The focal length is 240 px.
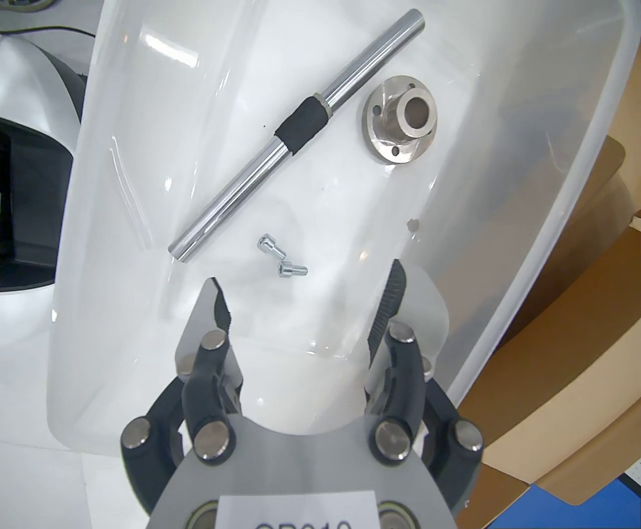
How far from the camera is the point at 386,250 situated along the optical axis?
0.685ft

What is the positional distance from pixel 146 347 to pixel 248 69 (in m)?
0.21

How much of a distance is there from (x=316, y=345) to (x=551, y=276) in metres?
0.20

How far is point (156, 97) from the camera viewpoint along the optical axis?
146 mm

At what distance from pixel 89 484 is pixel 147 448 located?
26.1 centimetres

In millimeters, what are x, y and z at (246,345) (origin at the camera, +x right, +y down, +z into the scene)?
(-55, 70, 203)

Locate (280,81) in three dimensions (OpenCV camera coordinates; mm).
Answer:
(-22, -123, 160)

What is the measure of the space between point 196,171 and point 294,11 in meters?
0.12

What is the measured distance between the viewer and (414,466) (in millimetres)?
51

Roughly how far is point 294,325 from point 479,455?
0.16m

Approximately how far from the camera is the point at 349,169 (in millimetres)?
185

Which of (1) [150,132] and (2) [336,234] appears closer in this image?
(1) [150,132]

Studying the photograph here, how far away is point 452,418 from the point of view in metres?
0.07

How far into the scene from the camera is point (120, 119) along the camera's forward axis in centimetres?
14.5

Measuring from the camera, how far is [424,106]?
0.514ft

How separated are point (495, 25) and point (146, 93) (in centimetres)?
26.8

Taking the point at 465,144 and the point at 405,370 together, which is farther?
the point at 465,144

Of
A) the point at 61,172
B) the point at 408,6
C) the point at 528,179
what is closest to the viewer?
the point at 528,179

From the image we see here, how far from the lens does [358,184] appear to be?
0.621 ft

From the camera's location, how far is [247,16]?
0.470 feet

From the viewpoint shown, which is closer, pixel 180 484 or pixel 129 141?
pixel 180 484

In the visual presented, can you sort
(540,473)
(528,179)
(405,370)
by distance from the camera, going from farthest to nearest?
(540,473) → (528,179) → (405,370)

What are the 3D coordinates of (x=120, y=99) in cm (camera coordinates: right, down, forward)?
(-11.8, -10.0, 14.1)
